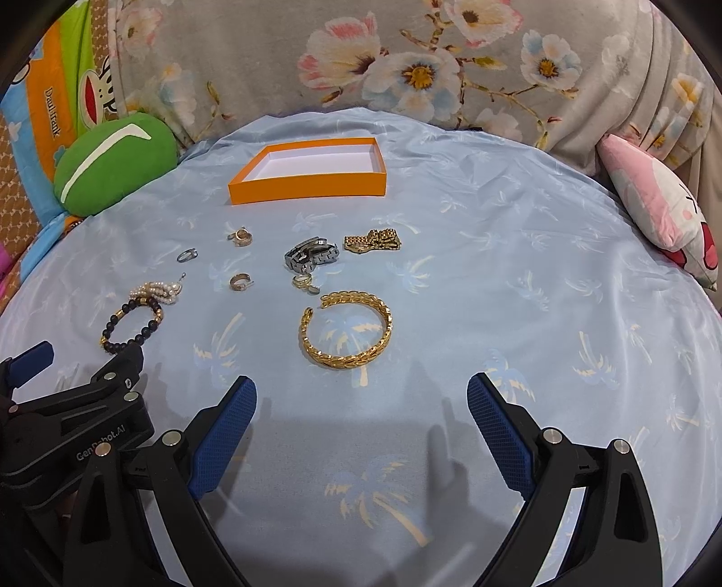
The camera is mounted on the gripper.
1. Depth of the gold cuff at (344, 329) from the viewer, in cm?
approximately 18.0 centimetres
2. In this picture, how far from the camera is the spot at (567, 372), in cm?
approximately 15.0 centimetres
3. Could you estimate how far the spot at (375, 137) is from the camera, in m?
approximately 0.475 metres
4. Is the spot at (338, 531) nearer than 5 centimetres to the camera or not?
nope
